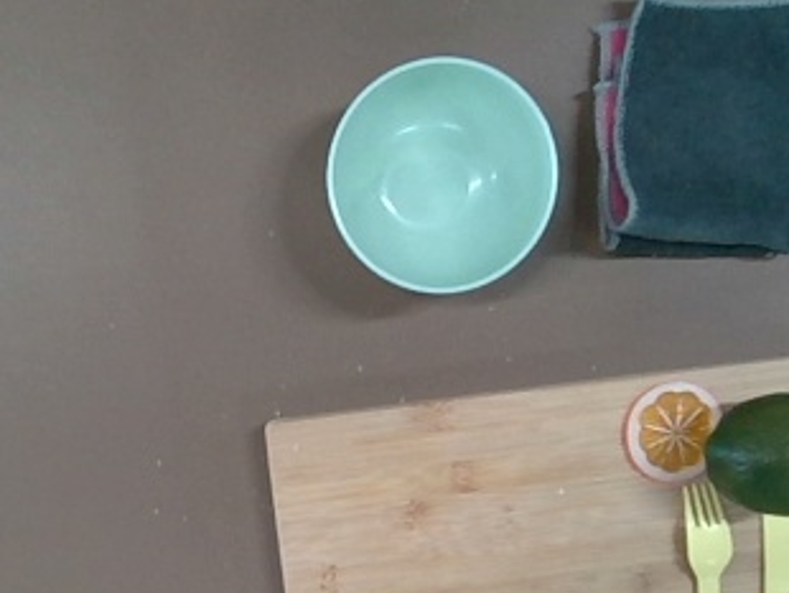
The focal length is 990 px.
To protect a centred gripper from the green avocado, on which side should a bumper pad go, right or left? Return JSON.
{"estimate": "right"}
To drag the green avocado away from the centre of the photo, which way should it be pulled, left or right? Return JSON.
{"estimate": "right"}
